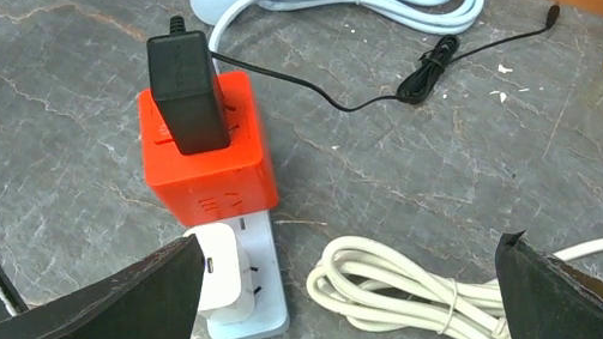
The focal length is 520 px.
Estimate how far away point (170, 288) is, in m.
0.12
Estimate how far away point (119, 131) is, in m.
0.36
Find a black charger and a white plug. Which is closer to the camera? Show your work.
Black charger: pixel (185, 91), depth ≈ 21.7 cm
White plug: pixel (221, 268), depth ≈ 25.1 cm
Comparison: 21.7 < 25.1
Closer to the camera: black charger
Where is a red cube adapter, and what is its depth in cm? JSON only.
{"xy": [206, 169], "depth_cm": 25.6}
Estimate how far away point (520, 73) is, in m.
0.39
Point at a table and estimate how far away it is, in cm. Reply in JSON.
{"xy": [570, 162], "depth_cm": 35.5}
